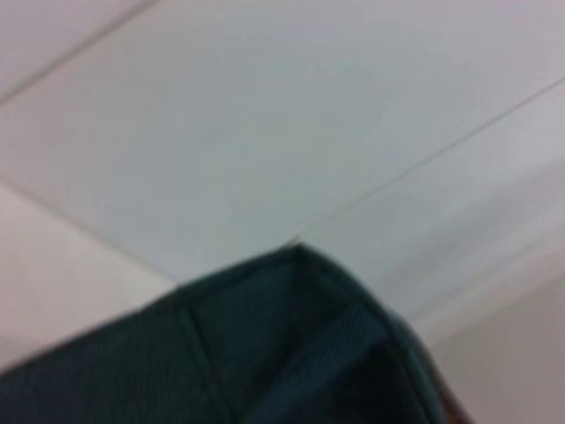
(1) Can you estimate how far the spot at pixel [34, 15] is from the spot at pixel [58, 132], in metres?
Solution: ~0.090m
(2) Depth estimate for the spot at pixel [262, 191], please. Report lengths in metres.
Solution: The depth is 0.529m.
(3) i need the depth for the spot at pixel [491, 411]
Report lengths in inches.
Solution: It's about 57.7in away.
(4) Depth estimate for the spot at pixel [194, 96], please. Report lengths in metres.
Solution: Estimated at 0.397m.
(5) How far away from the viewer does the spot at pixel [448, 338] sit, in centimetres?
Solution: Maybe 149.0cm.
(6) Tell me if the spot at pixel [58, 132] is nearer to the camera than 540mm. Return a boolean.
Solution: True
